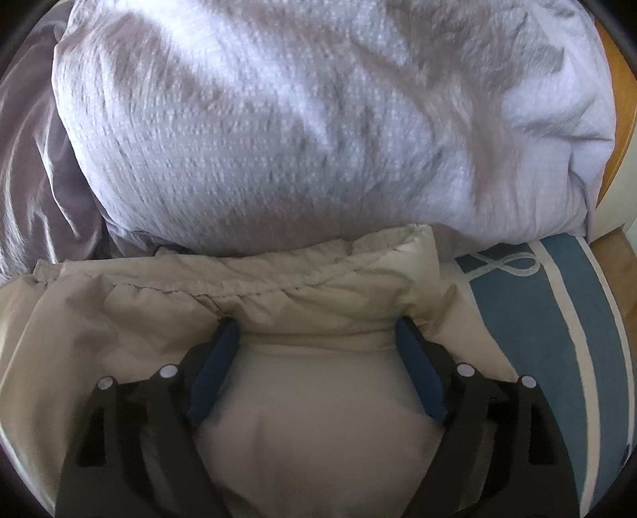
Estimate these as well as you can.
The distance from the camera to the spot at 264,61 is 2.4 inches.
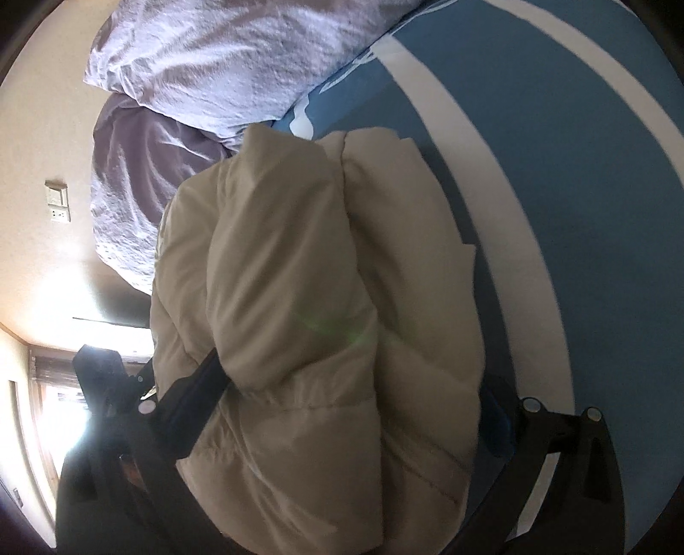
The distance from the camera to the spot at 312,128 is 9.5 inches.
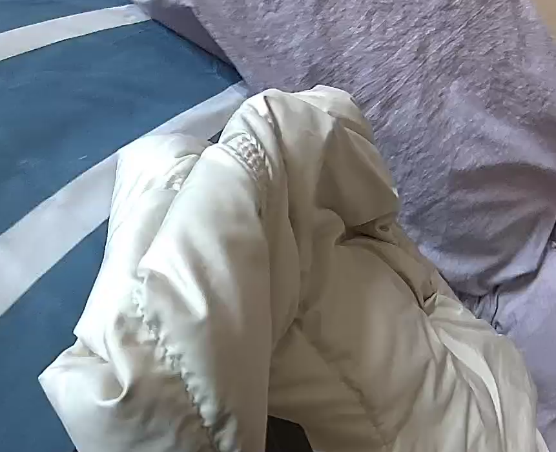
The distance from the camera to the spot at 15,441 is 4.0 inches.
